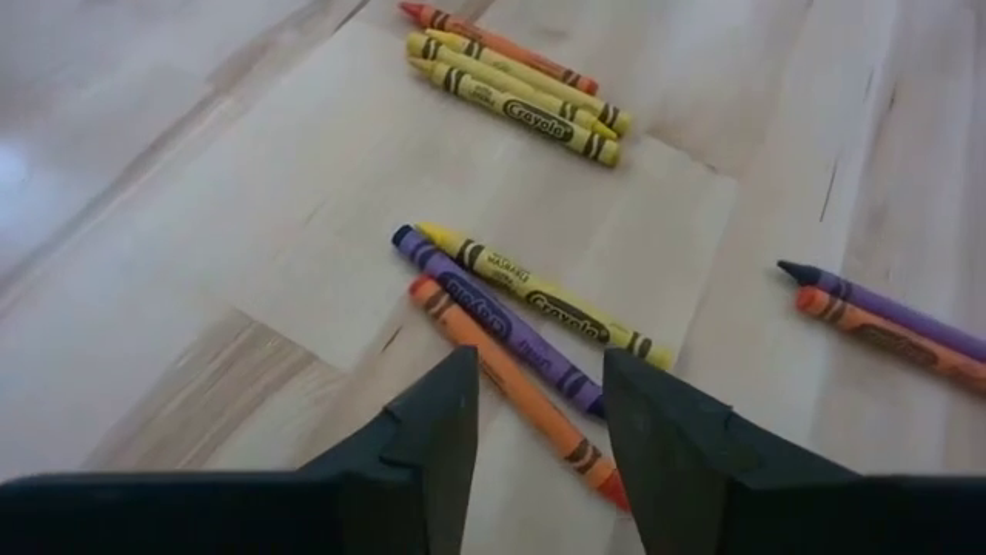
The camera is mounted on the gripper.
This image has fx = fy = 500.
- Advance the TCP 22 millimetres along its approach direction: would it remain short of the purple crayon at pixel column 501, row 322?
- yep
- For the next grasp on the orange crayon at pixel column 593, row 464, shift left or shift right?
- From what I can see, right.
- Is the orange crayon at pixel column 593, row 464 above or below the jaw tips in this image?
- In the image, the orange crayon at pixel column 593, row 464 is below the jaw tips.
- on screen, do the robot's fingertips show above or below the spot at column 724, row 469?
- The robot's fingertips appear above the spot at column 724, row 469 in the picture.
